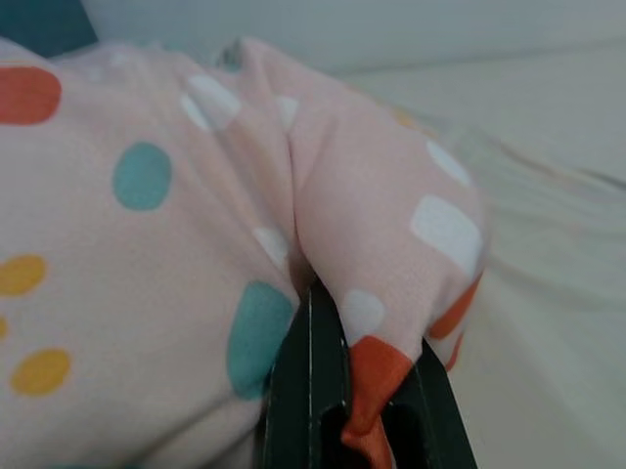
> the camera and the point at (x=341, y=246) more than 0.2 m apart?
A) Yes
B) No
B)
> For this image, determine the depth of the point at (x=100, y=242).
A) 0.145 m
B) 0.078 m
B)
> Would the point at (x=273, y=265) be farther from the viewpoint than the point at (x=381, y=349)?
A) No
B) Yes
B)
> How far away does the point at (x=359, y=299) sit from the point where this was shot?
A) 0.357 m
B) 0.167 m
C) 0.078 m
C)
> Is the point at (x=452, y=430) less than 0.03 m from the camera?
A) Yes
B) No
B)
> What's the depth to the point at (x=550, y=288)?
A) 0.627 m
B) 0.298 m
B)
